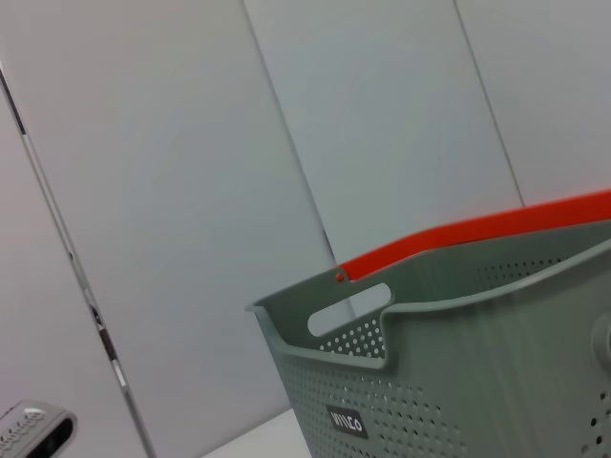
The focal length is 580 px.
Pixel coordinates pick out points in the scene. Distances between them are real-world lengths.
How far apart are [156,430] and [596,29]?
705 millimetres

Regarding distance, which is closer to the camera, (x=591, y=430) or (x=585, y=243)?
(x=591, y=430)

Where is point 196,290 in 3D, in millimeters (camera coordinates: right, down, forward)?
(-167, 87, 839)

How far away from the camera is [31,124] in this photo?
77.4cm

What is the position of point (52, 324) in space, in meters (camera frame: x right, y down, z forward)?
(-0.339, 0.123, 0.763)

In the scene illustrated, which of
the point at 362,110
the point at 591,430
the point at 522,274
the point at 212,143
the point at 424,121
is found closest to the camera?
the point at 591,430

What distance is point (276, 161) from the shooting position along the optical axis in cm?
90.7

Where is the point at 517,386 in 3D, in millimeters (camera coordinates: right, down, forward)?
(106, 80, 299)

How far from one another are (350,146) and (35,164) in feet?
1.383

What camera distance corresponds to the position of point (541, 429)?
0.301m

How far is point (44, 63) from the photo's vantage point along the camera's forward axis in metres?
0.786

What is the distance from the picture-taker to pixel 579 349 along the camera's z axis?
12.01 inches

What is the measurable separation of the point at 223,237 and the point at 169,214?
8.6cm

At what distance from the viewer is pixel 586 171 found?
0.515 meters

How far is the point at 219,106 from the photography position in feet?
2.880

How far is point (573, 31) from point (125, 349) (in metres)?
0.653

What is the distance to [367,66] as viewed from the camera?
0.726 m

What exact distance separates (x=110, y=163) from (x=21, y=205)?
0.125 m

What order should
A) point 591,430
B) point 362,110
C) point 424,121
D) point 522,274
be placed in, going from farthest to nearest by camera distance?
point 362,110, point 424,121, point 522,274, point 591,430

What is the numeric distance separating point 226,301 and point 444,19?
0.487 meters

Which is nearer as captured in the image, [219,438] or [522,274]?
[522,274]

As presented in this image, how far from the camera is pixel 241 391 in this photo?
2.791 ft
